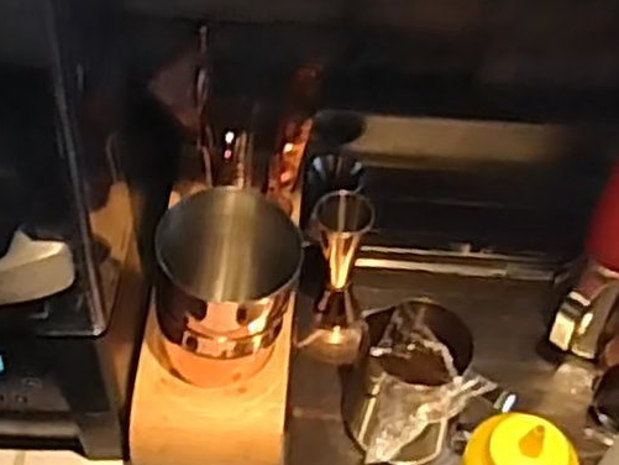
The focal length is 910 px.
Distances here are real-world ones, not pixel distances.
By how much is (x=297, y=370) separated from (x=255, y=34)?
0.286 meters

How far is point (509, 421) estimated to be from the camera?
19.52 inches

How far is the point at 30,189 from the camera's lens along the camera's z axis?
0.700m

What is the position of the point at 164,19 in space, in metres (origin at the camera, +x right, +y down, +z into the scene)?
(-0.114, -0.167, 0.734)

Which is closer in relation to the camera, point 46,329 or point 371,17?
point 46,329

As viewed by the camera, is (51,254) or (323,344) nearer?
(51,254)

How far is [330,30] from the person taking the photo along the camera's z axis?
773mm

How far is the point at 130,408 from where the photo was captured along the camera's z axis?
2.028ft

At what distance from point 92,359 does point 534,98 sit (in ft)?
1.449

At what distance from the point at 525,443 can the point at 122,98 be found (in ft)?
1.183

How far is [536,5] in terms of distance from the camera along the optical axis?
734 mm

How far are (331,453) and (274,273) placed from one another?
0.641 feet

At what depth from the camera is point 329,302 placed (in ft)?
2.561

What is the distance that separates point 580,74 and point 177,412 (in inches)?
17.18

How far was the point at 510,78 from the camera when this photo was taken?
77.9 cm

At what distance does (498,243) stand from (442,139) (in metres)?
0.132

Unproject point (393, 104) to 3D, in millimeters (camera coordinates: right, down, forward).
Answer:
(72, -108, 791)

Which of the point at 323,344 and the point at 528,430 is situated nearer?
the point at 528,430

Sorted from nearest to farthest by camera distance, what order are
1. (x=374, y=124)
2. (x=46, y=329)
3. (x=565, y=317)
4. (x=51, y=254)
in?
(x=51, y=254) → (x=46, y=329) → (x=565, y=317) → (x=374, y=124)

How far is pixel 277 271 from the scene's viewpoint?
0.586m

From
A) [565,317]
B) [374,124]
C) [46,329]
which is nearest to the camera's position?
[46,329]

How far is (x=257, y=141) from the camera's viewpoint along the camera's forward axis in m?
0.734

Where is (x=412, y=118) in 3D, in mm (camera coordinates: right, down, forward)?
(89, -98, 802)
